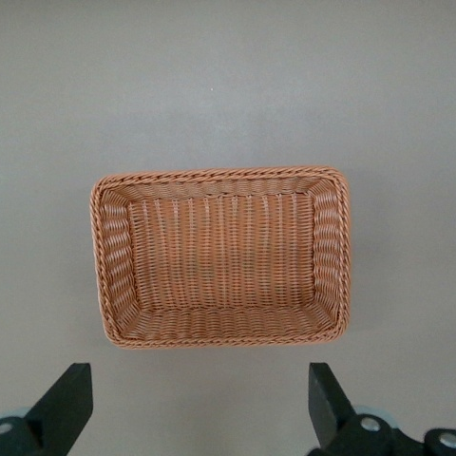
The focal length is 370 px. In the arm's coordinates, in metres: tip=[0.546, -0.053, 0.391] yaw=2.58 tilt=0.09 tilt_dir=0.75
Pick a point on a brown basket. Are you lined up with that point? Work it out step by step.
Brown basket: at (214, 256)
Where the gripper would land: (223, 229)
Gap right in the picture ~ -0.014 m
Gap up in the picture ~ -0.042 m
Picture right, in the arm's axes = (cos(yaw), sin(yaw)) = (cos(2.58), sin(2.58)) = (-0.846, 0.533)
Picture up, in the arm's axes = (-sin(yaw), cos(yaw)) = (-0.533, -0.846)
Move = gap right * picture right + gap up * picture up = -0.014 * (-0.846, 0.533) + (-0.042) * (-0.533, -0.846) = (0.034, 0.028) m
Goal = tip + move = (0.546, -0.053) + (0.034, 0.028) = (0.580, -0.025) m
Length of the move = sqrt(0.034**2 + 0.028**2) = 0.044 m
Lined up (within 0.02 m)? 0.044 >= 0.02, so no
